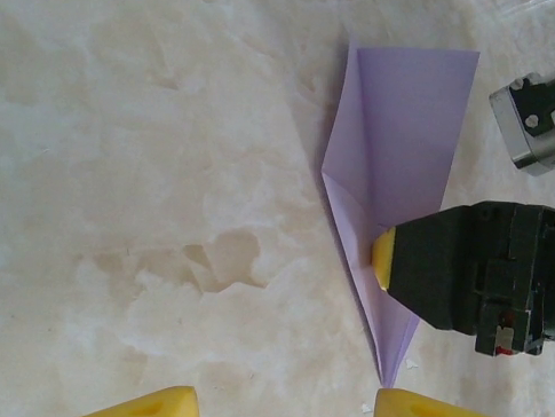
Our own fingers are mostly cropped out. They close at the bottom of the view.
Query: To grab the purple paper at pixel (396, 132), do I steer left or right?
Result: right
